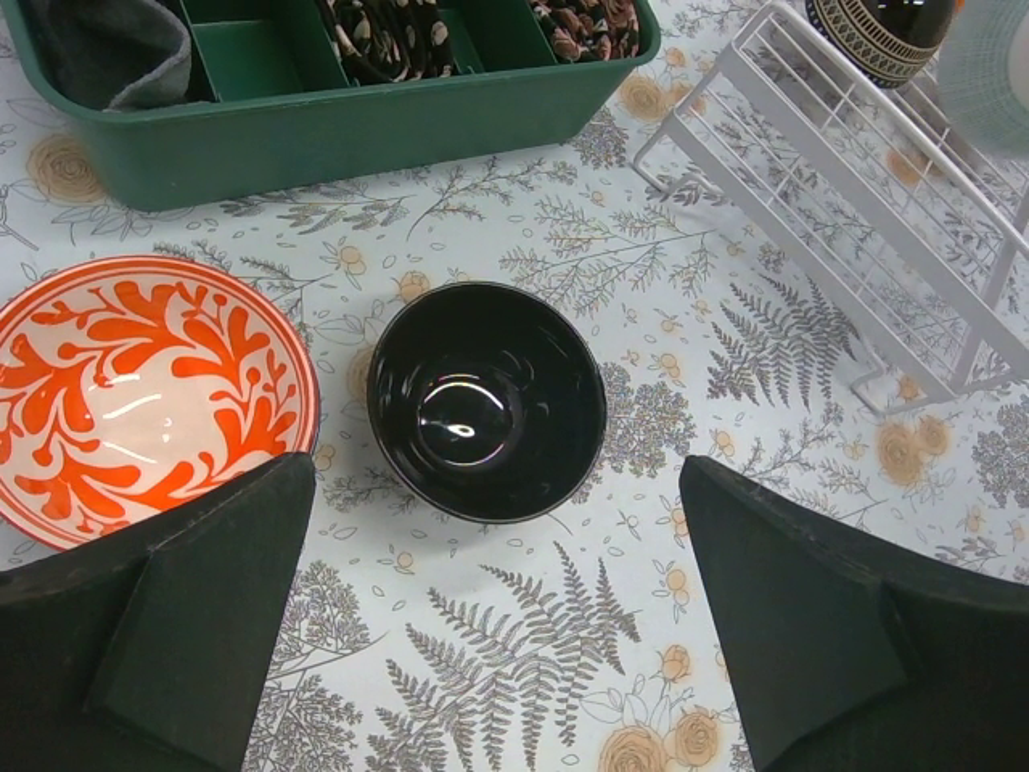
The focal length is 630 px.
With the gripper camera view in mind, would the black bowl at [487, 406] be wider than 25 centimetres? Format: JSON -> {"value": false}
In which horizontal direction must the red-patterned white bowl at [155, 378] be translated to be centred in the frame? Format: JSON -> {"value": "right"}
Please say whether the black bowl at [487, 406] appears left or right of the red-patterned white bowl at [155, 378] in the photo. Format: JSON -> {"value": "right"}
